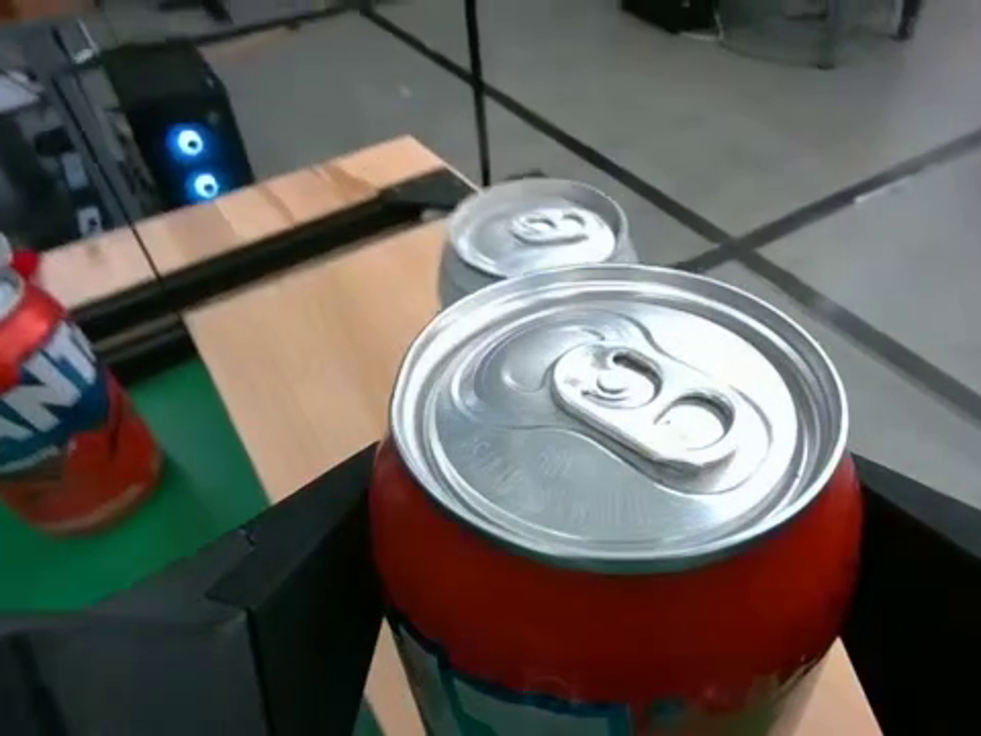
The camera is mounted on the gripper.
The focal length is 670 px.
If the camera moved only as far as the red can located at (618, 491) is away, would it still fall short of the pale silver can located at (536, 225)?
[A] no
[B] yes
[B] yes
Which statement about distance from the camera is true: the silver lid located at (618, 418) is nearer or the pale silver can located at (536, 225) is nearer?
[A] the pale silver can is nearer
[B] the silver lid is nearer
[B] the silver lid is nearer
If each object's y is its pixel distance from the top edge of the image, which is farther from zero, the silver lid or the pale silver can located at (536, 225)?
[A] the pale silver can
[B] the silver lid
[B] the silver lid
